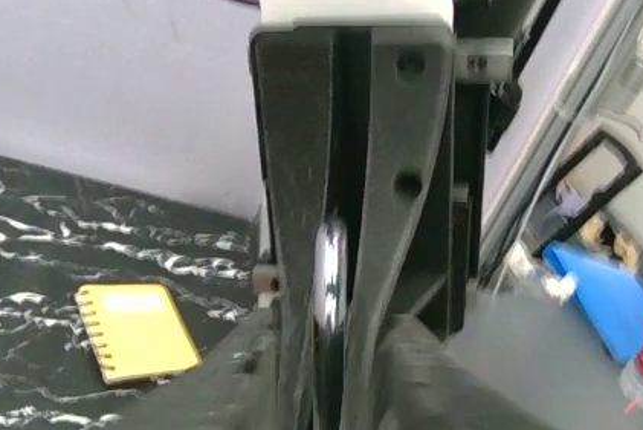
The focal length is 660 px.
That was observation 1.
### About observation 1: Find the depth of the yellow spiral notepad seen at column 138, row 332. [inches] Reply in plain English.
Seen from the camera, the yellow spiral notepad seen at column 138, row 332 lies at a depth of 22.2 in.

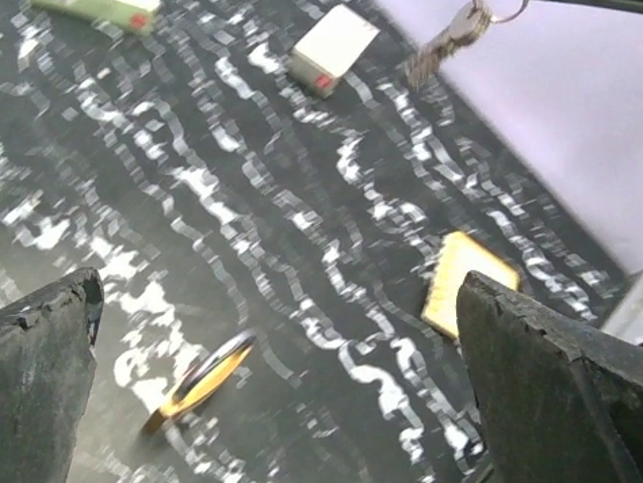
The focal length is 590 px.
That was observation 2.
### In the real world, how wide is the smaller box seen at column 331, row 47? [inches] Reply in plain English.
The physical width of the smaller box seen at column 331, row 47 comes out to 2.3 in.

